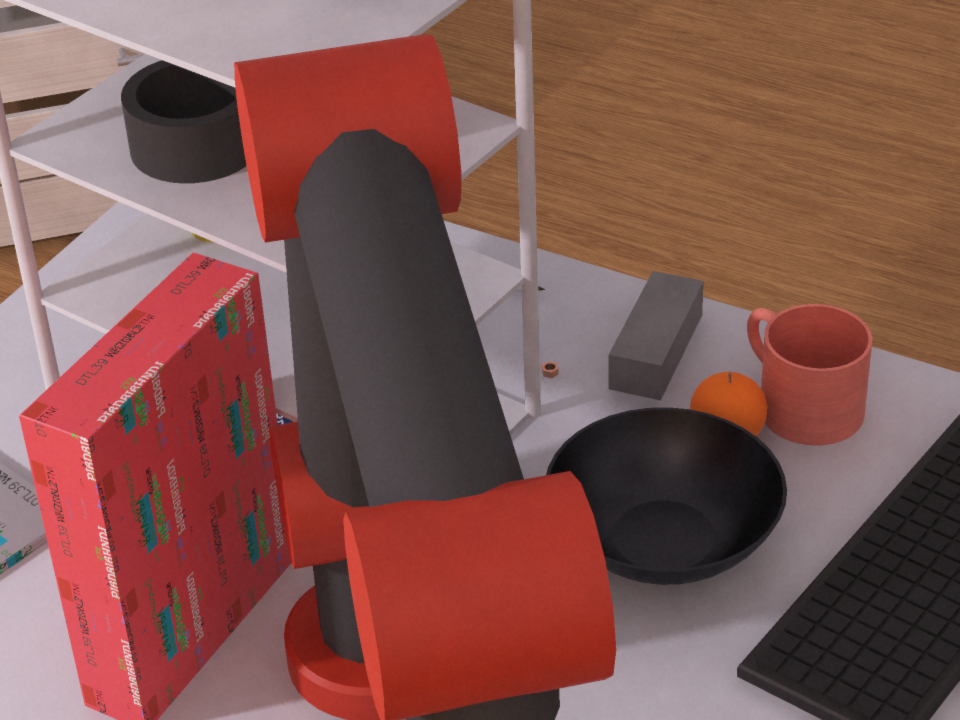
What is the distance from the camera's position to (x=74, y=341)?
1.857m

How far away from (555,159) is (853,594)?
1689mm

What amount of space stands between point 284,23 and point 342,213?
0.393m

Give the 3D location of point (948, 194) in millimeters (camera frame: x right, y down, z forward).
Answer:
(671, -237, 3075)

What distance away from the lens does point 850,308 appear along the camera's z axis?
2880 mm

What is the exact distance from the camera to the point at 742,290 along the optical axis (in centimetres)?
291.9

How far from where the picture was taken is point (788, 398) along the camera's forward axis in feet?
5.571

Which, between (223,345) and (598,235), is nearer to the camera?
(223,345)

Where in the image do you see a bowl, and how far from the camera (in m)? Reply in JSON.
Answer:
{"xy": [675, 492], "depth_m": 1.674}

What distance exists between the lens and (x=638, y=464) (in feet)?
5.510

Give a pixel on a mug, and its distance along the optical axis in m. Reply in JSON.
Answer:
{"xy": [808, 391], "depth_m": 1.684}

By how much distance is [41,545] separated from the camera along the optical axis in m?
1.660

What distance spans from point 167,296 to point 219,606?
24.6 cm

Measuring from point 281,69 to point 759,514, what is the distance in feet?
2.138

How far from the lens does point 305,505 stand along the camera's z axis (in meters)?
1.396

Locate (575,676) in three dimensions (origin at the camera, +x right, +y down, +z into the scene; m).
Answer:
(0.043, 0.141, 0.959)

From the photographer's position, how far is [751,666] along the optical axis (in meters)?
1.519

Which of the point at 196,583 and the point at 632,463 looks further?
the point at 632,463

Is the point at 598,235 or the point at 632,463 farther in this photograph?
the point at 598,235
